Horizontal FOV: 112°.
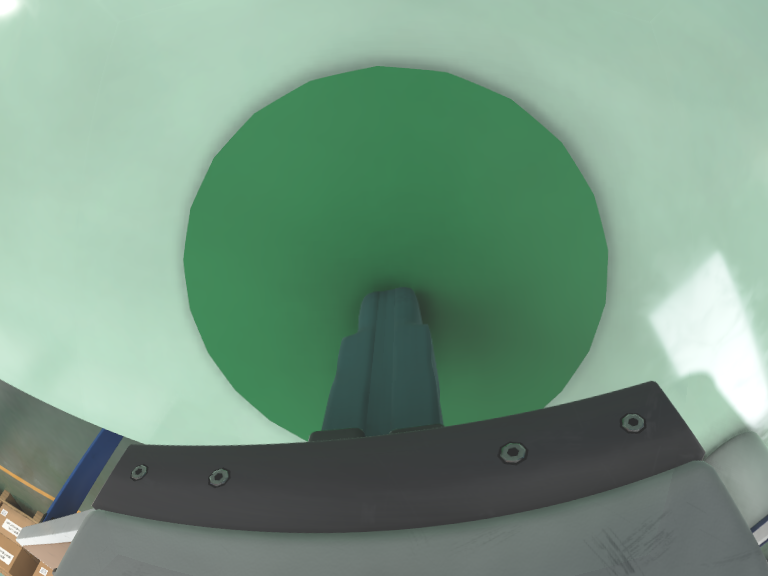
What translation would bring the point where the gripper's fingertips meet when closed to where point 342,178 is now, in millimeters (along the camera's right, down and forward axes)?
(-18, -47, -19)

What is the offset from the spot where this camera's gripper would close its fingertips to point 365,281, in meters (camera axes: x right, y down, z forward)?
(-0.010, -0.012, -0.004)

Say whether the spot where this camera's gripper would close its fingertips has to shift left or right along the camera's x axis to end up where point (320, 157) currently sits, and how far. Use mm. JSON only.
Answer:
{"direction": "left", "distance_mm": 25}

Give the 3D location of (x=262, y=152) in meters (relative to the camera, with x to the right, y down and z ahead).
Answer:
(-0.043, -0.048, 0.131)

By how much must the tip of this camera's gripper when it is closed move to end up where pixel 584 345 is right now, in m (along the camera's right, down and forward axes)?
(0.083, 0.015, 0.000)

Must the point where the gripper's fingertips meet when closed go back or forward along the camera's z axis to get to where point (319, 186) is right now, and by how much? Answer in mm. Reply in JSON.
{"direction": "back", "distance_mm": 18}

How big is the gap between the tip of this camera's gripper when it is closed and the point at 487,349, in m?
0.042

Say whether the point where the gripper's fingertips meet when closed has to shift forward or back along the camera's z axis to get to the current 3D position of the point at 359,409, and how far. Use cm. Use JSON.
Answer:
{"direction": "back", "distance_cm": 6.3}

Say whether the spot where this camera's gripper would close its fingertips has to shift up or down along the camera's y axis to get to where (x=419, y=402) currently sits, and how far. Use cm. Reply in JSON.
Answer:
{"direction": "down", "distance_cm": 1.7}

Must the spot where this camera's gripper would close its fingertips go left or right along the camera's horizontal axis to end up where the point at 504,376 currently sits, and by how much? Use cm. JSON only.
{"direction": "right", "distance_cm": 4.9}

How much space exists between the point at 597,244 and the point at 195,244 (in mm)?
159

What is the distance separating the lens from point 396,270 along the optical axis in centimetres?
14.6

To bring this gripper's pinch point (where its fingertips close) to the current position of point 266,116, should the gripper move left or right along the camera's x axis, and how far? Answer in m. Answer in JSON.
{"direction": "left", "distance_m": 0.045}

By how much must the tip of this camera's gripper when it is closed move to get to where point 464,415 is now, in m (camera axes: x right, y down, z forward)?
(0.034, 0.049, 0.020)

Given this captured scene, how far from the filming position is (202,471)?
0.205 feet

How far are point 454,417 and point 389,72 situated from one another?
0.146m

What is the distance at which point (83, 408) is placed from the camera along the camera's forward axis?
0.203m

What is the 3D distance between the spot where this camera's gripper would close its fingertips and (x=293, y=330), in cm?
4.3

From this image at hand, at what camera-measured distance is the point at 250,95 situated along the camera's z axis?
0.126m

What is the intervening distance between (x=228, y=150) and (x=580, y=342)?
0.160 metres
